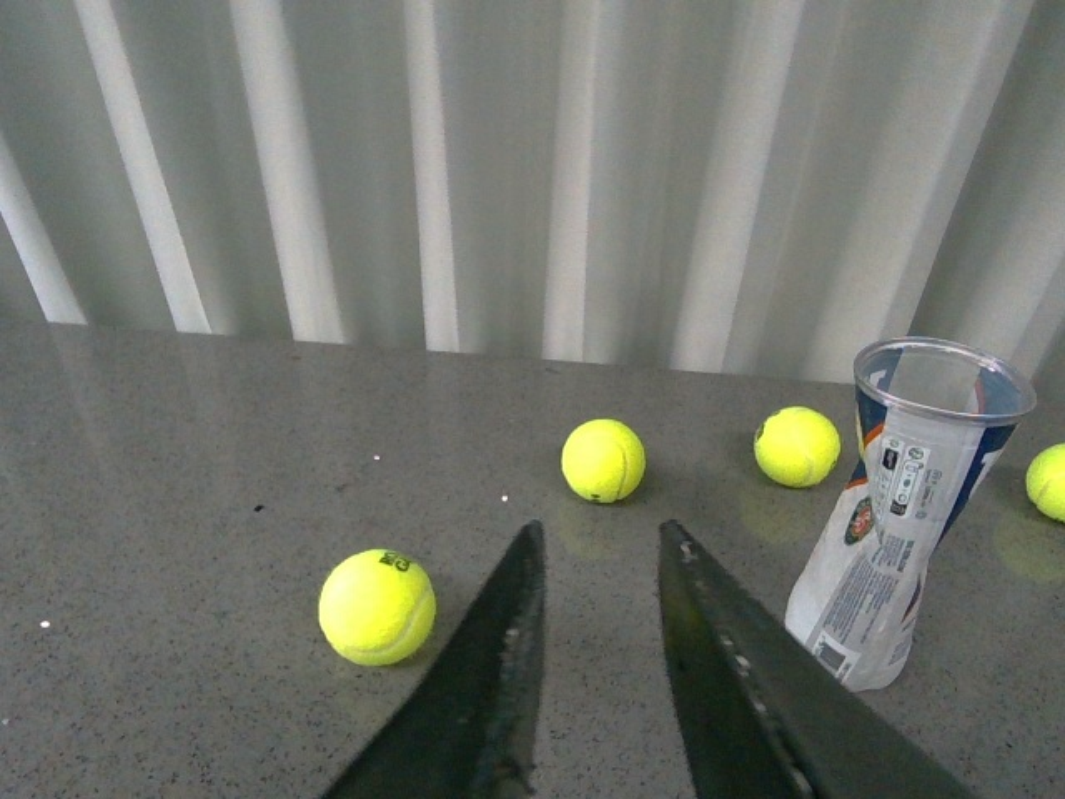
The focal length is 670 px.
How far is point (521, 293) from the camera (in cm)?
73.4
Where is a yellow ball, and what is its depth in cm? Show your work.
Pixel: (378, 600)
Endpoints: (320, 607), (435, 607)
Size in pixels = 435 - 320 = 115 px
Actual size ~ 6.4 cm
Distance from the camera = focal length * actual size / size in pixels = 670 * 6.4 / 115 = 37.3 cm
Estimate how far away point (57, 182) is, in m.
0.692
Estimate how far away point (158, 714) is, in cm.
36.3
